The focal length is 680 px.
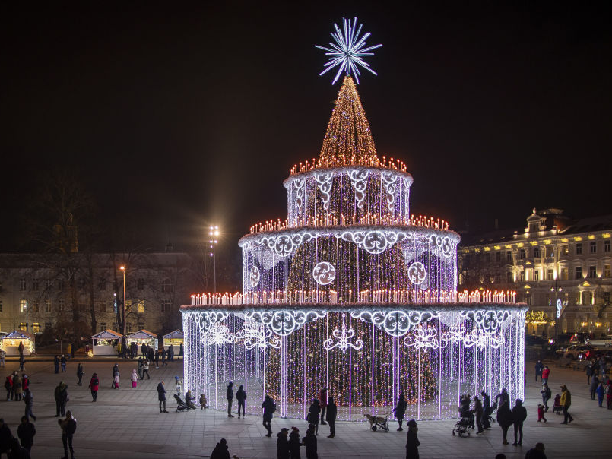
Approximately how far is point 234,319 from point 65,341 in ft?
115

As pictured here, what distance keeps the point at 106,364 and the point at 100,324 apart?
27.9 m

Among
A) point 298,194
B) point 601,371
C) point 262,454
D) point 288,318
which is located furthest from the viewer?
point 601,371

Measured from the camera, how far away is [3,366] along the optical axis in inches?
1658

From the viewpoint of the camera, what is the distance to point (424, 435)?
1951 centimetres

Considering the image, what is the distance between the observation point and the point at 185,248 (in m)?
76.5

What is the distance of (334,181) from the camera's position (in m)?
25.4

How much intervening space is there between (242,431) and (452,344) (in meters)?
7.52

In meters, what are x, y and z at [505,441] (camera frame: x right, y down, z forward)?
(5.46, 5.83, 18.66)

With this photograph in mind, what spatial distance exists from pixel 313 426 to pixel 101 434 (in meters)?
7.90

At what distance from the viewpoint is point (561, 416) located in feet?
78.0

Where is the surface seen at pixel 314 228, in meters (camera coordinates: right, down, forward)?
(0.29, -0.04, 23.21)

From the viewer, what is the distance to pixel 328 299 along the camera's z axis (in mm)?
23302

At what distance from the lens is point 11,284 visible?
73430 millimetres

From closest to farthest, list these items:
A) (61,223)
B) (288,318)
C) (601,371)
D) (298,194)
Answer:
(288,318) → (298,194) → (601,371) → (61,223)

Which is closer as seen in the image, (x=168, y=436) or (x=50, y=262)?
(x=168, y=436)

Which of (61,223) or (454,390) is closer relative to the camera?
(454,390)

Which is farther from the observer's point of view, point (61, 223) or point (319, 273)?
point (61, 223)

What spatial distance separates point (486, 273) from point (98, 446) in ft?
196

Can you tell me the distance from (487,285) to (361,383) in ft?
166

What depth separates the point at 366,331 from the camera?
23.0 metres

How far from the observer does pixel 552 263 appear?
7580 cm

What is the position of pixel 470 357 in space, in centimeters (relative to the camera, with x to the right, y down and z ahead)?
(865, 674, 3580)
